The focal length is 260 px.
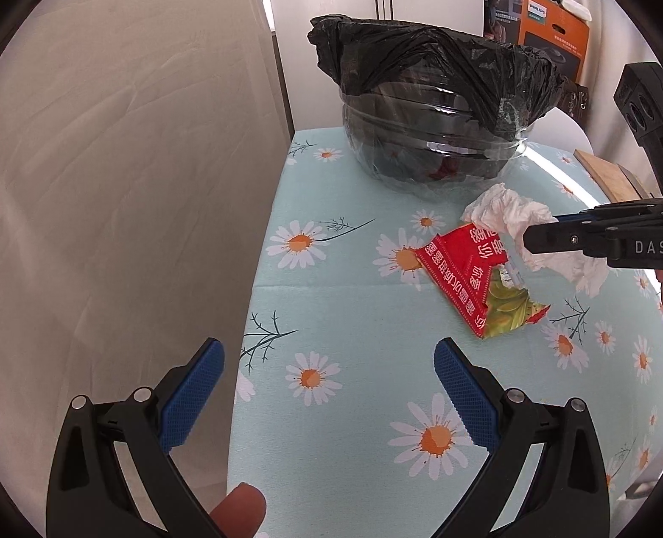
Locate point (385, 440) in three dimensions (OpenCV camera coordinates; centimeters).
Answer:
(3.7, 11.7, 14.8)

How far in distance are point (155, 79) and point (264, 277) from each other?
39.9 cm

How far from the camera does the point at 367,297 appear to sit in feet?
0.700

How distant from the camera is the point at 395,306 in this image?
20.6cm

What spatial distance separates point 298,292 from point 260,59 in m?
0.915

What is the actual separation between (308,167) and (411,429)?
1.042 feet

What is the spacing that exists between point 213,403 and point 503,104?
2.176ft

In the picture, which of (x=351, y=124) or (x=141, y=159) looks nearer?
(x=351, y=124)

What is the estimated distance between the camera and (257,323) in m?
0.208

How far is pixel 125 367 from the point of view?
9.91 inches

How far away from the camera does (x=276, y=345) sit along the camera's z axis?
0.196 metres

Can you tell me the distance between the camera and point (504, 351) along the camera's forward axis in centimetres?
17.0

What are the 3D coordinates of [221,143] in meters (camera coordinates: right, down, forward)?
(-0.263, -0.300, 0.534)

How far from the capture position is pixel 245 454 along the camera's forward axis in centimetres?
14.7

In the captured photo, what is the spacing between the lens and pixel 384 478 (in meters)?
0.131

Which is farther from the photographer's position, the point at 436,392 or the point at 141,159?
the point at 141,159

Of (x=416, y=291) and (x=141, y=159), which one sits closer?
(x=416, y=291)

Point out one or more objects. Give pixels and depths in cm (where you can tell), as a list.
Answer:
- orange box (554, 30)
- wooden board (605, 173)
- bin (434, 106): 16.9 cm
- beige curtain (117, 181): 24.7 cm
- tissue (502, 207)
